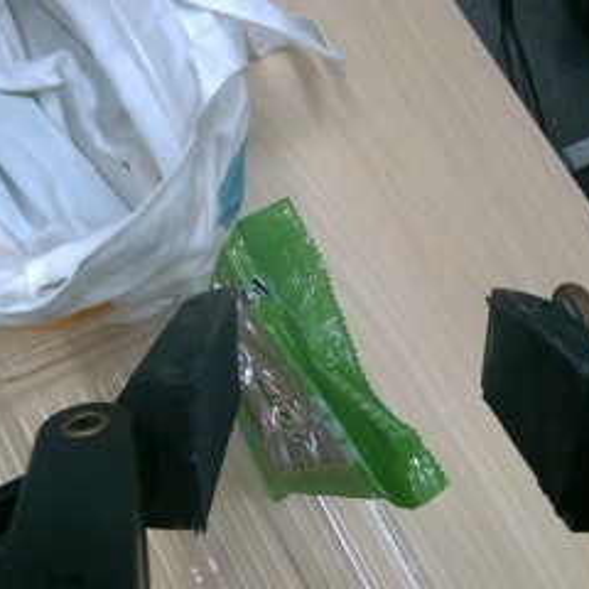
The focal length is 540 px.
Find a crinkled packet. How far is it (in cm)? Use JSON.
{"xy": [332, 447], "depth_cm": 19.3}
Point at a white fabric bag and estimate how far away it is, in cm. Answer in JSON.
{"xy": [23, 131], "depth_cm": 29.7}
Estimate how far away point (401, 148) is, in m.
0.410
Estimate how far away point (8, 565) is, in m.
0.046
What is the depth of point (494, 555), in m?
0.337
